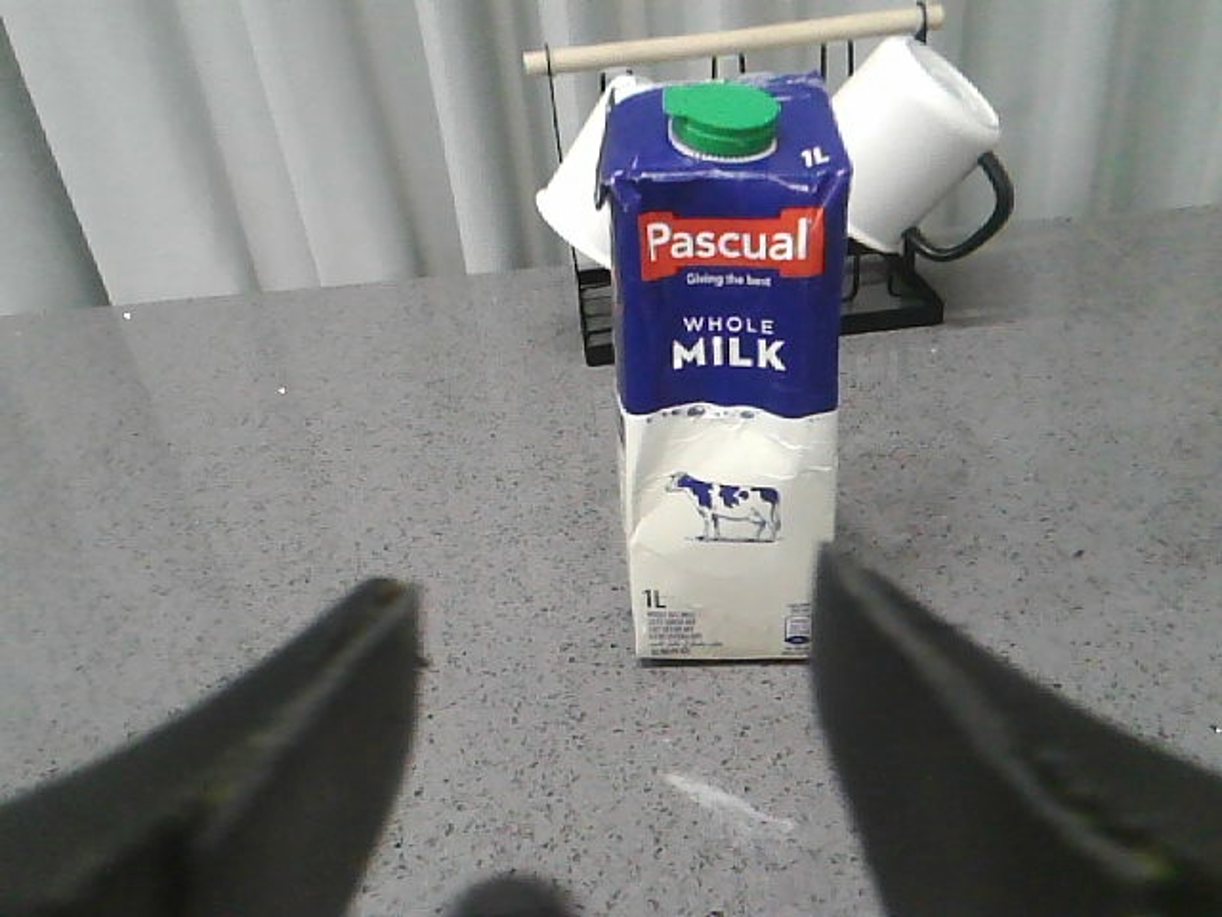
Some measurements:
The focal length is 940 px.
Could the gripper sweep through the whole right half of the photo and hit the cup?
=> yes
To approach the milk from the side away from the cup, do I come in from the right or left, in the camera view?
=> left
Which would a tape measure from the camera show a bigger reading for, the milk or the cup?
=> the cup
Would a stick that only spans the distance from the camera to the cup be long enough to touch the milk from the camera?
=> yes
